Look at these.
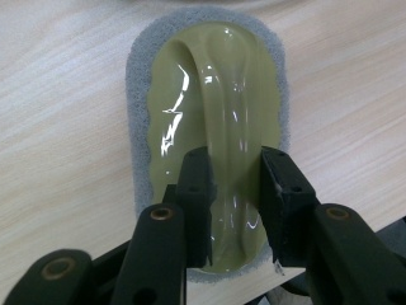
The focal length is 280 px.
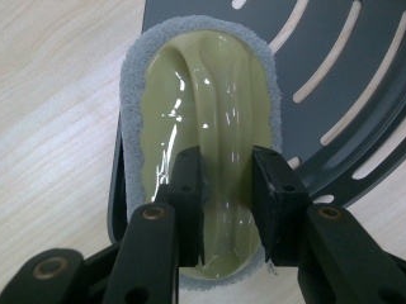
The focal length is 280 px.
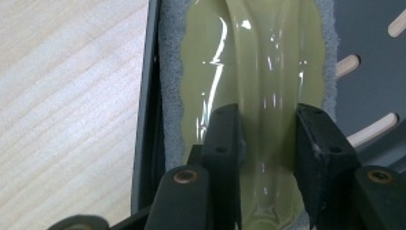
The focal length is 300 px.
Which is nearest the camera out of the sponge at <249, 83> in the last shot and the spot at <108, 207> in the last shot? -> sponge at <249, 83> in the last shot
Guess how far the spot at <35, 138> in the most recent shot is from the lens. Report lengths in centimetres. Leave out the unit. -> 16.6
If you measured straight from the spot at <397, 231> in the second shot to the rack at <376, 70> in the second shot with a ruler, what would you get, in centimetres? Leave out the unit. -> 13.7
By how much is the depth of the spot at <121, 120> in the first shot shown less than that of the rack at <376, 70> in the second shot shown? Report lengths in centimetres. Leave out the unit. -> 3.4
